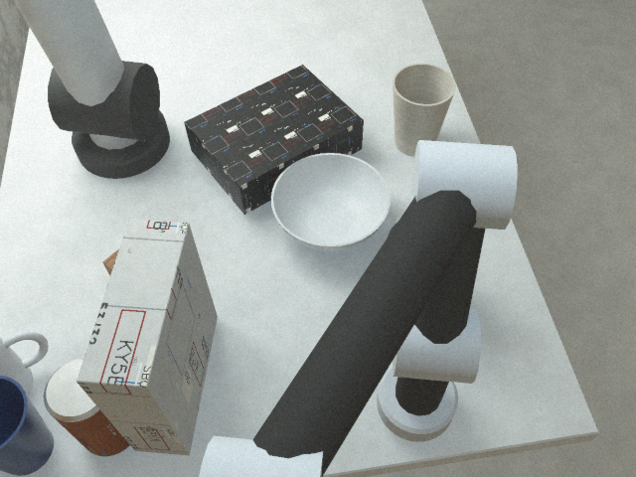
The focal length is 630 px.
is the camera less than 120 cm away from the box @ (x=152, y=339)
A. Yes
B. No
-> A.
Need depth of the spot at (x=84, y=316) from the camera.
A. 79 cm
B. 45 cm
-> A.
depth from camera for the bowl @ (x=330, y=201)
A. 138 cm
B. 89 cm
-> B.
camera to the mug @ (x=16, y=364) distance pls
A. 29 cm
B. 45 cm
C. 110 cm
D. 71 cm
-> D.
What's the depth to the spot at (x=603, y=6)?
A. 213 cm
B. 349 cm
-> A.
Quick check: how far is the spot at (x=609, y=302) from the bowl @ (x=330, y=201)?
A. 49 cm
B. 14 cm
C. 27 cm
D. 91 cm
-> D.
